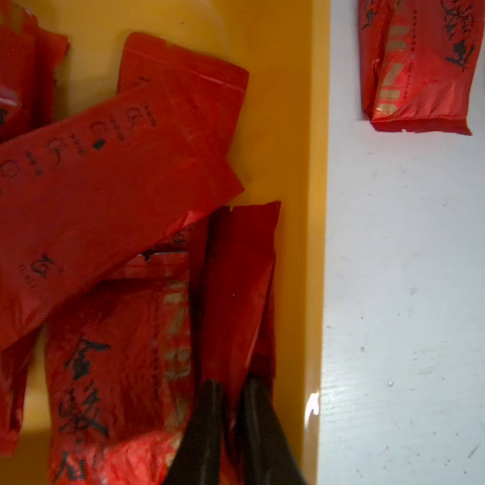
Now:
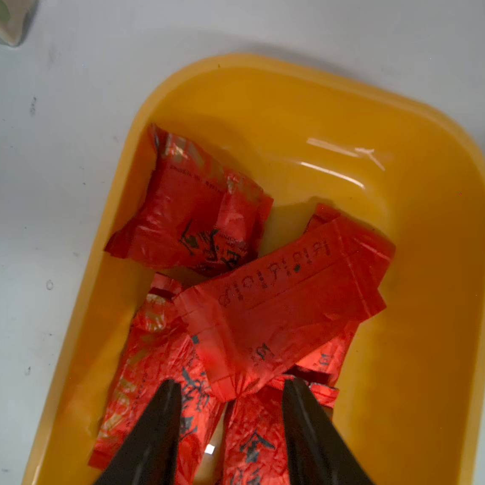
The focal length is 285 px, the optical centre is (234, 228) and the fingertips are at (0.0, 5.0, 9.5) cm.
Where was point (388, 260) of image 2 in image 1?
[240, 90]
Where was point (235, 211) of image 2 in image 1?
out of view
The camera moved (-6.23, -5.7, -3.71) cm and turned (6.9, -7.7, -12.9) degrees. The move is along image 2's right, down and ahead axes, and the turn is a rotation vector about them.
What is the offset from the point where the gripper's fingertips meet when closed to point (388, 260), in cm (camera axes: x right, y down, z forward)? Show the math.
In image 1: (240, 90)
Lens distortion: small
With the camera's turn undone = (240, 90) rotated by (-6.9, 7.7, 12.9) degrees = (303, 137)
Disparity in y = 137 - 260 = -123 px
Pixels from centre = 137 - 228 = -91 px
Depth = (focal length * move down - pixels from centre * move ahead) / disparity = (285 * (-5.7) - (-91) * (-3.71)) / (-123) = (-1624.5 - 337.61) / (-123) = -1962.11 / (-123) = 16.0 cm
Right of the camera ≈ 8.7 cm
Down from the camera ≈ 1.6 cm
Offset = (right, down, depth) - fingertips = (8.7, 1.6, 16.0) - (0.0, 5.0, 9.5) = (8.7, -3.4, 6.5) cm
Between the fingers? no
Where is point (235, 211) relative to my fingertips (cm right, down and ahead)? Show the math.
In image 1: out of view, so can't triangulate
Depth by eye ≈ 15.2 cm
Right of the camera = (x - centre x) * depth / focal length = (235 - 234) * 15.2 / 285 = 0.1 cm
Down from the camera = (y - centre y) * depth / focal length = (211 - 228) * 15.2 / 285 = -0.9 cm
Offset = (right, down, depth) - fingertips = (0.1, -0.9, 15.2) - (0.0, 5.0, 9.5) = (0.1, -5.9, 5.7) cm
Between the fingers? no
